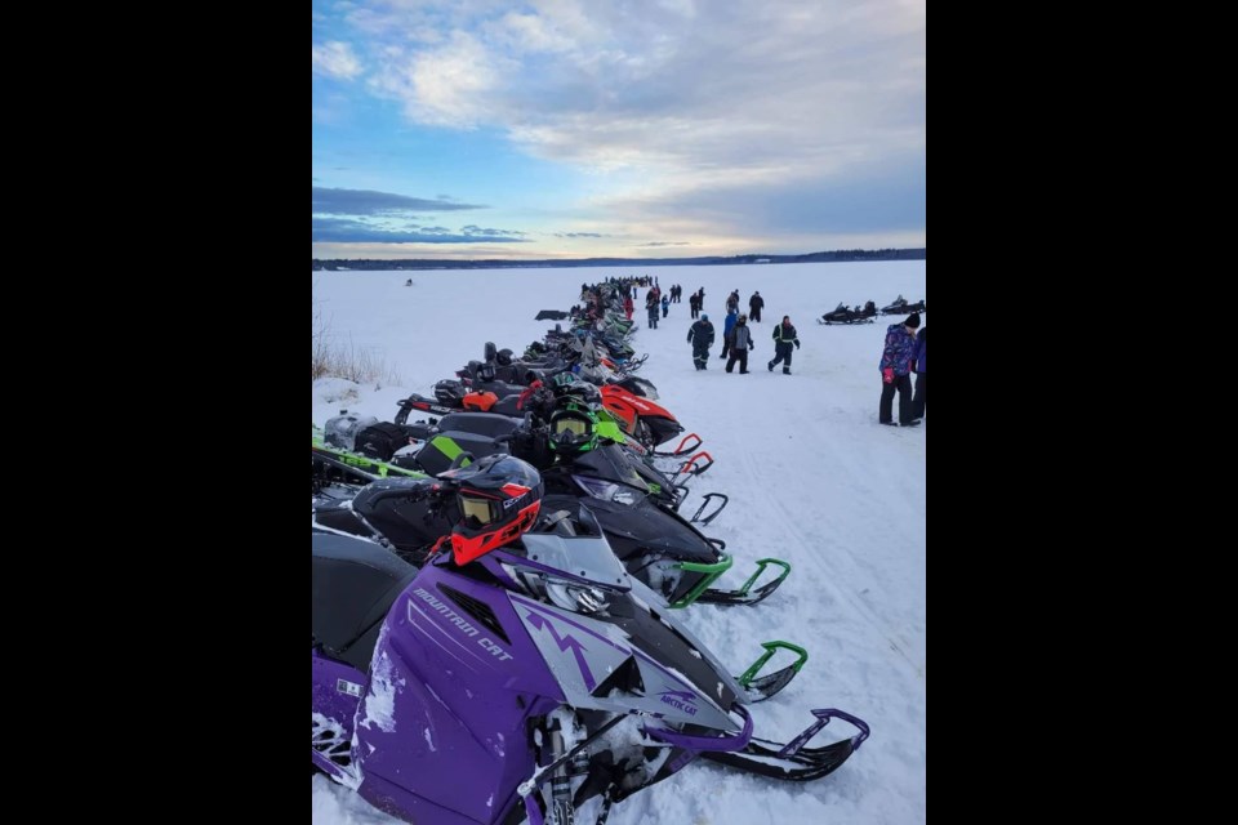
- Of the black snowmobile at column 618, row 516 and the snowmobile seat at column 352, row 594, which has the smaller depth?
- the snowmobile seat
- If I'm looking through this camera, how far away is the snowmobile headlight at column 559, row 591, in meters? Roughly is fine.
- 1.80 m
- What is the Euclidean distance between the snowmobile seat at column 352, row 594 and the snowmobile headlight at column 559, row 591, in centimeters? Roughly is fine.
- 93 cm
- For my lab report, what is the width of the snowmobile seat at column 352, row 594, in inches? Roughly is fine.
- 11 in
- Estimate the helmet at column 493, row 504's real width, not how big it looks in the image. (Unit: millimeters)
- 269 mm
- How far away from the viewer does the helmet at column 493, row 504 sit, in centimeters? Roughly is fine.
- 183 cm
